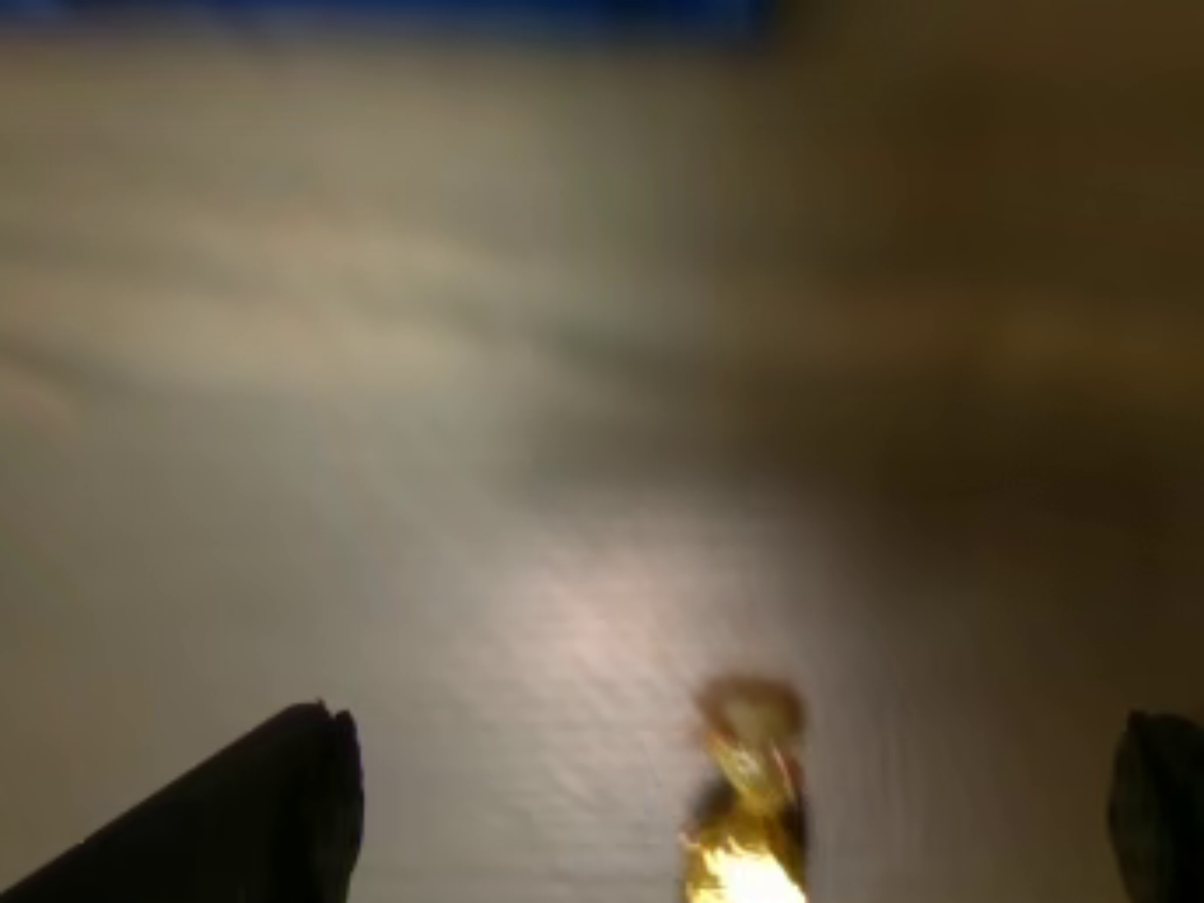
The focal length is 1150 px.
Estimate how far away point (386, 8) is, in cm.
18.2
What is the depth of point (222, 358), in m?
0.186
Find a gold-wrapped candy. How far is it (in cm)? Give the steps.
Pixel: (743, 831)
Edges: (687, 831), (806, 831)
Size in the image = 806 - 687 = 119 px
Actual size ~ 2.0 cm
Depth = focal length * actual size / size in the image = 1150 * 2.0 / 119 = 19.3 cm
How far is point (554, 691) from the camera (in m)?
0.191
